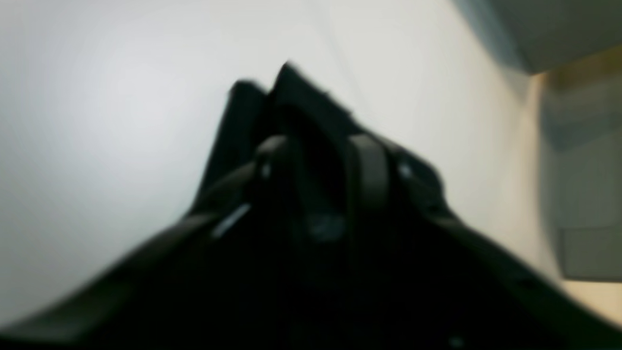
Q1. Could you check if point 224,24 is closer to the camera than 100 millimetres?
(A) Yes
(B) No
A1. (B)

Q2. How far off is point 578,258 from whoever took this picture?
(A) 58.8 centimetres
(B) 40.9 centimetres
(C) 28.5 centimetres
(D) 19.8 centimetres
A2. (A)

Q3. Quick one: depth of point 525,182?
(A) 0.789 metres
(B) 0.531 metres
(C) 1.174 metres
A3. (B)

